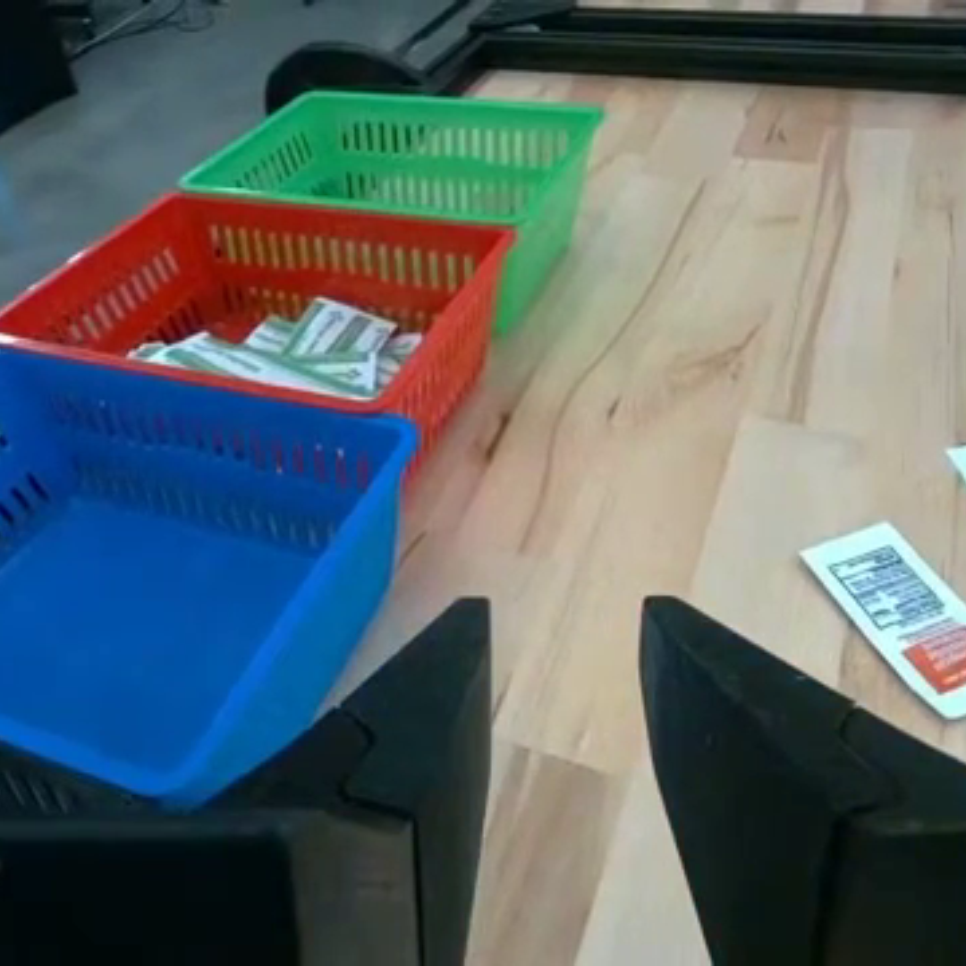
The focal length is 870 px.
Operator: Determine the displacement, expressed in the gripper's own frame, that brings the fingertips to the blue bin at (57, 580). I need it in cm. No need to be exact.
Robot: 15 centimeters left, 6 centimeters down and 15 centimeters forward
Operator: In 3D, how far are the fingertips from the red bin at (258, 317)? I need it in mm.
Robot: Approximately 297 millimeters
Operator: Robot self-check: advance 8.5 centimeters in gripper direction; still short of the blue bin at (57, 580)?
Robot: Yes
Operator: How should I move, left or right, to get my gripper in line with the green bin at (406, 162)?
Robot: Left
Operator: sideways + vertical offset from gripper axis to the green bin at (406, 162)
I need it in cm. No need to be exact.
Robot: 5 centimeters left and 6 centimeters up
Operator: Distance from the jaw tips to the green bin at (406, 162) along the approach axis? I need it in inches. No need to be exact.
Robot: Approximately 14 inches
